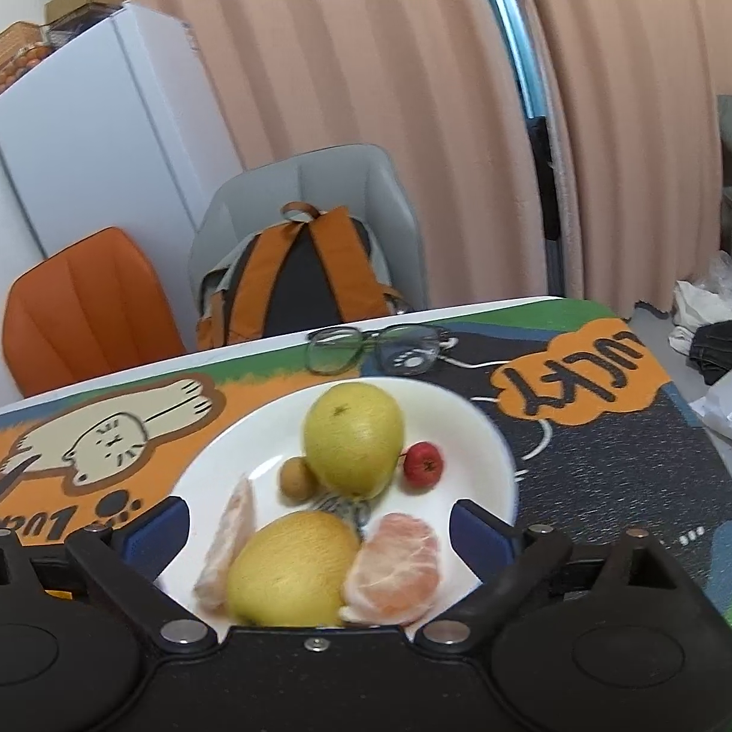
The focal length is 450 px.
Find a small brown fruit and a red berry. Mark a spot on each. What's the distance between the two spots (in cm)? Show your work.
Small brown fruit: pixel (295, 478), depth ≈ 27.3 cm
Red berry: pixel (423, 466), depth ≈ 25.0 cm
Gap in the image plane ≈ 7.5 cm
Depth gap = 27.3 − 25.0 = 2.3 cm
Distance = √(gap in the image plane² + depth gap²) = √(7.5² + 2.3²) = 7.8 cm
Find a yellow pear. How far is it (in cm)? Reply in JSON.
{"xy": [295, 569], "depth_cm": 17.2}
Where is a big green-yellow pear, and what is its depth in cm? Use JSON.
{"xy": [354, 441], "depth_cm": 24.1}
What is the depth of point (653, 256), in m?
1.28
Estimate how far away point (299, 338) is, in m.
0.49
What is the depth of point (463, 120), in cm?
116.3
